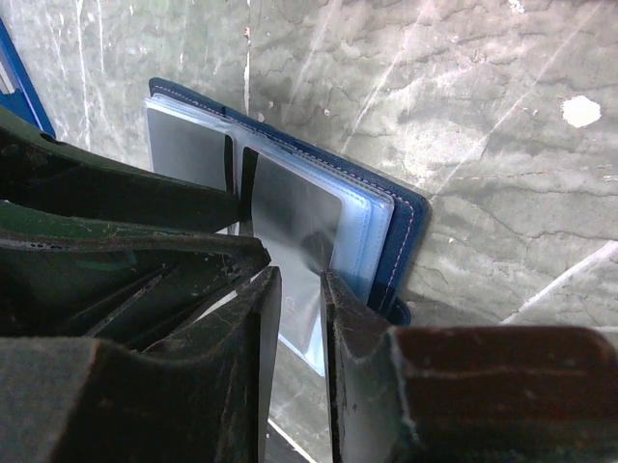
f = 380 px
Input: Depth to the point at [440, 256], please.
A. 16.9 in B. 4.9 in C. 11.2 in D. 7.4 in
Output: B.
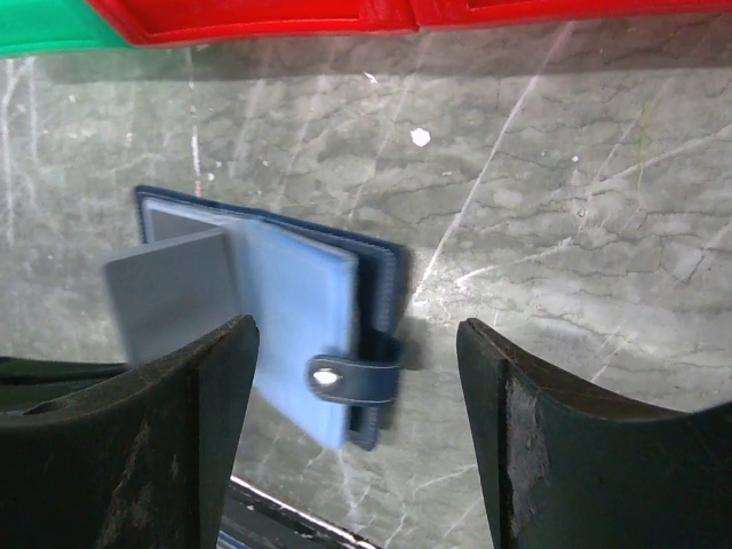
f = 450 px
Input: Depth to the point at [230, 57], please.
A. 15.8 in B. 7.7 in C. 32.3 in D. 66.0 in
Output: B.
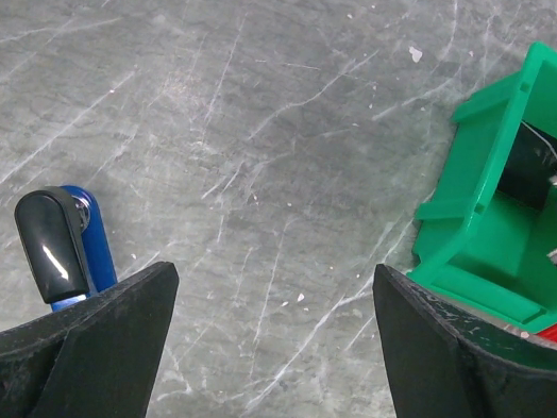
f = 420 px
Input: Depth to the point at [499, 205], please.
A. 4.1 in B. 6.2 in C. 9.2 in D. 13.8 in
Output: D.
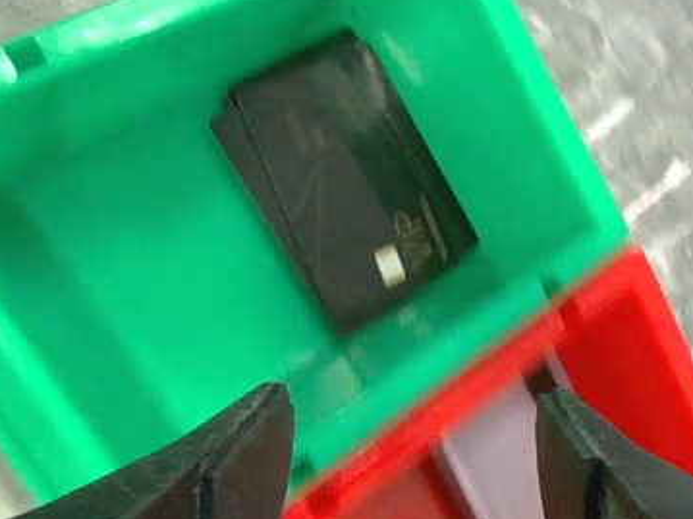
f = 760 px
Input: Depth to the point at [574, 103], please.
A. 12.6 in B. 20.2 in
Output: A.
